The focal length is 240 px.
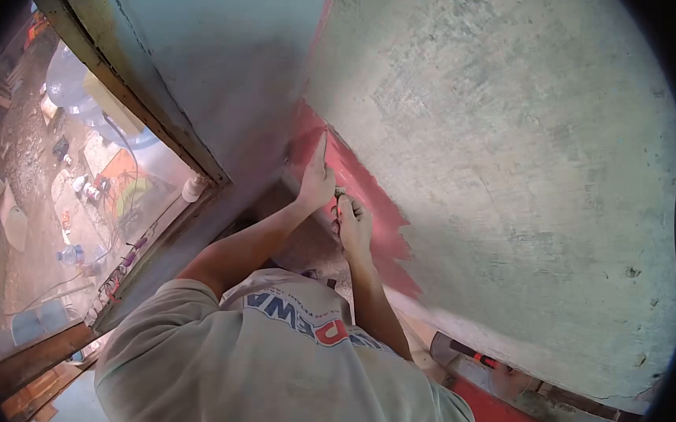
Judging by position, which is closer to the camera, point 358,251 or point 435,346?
point 358,251

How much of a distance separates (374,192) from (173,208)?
59.6 centimetres

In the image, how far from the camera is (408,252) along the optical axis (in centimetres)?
68.9

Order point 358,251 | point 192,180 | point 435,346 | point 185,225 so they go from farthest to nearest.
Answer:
1. point 435,346
2. point 185,225
3. point 192,180
4. point 358,251

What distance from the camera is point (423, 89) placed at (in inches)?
10.95

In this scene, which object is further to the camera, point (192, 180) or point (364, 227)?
point (192, 180)

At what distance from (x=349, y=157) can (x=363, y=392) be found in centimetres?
49.2

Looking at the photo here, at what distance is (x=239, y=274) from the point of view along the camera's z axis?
0.390 metres

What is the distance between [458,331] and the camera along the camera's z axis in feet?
2.544

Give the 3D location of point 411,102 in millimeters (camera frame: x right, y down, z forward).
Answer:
(106, -156, 311)

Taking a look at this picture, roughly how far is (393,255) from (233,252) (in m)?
0.566

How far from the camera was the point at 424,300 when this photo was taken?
0.878 metres

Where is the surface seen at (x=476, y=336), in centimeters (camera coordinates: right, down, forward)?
(49.4, 42.8, 66.3)

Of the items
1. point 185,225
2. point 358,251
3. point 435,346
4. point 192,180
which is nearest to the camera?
point 358,251

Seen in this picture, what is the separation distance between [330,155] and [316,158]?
0.177 meters

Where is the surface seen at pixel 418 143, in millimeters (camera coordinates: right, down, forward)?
(129, -109, 365)

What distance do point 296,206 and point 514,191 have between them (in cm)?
37.6

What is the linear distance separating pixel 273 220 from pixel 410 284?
648mm

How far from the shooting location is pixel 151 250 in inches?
23.59

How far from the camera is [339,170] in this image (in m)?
0.662

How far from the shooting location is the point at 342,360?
0.222 m

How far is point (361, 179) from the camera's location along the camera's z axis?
1.983 ft
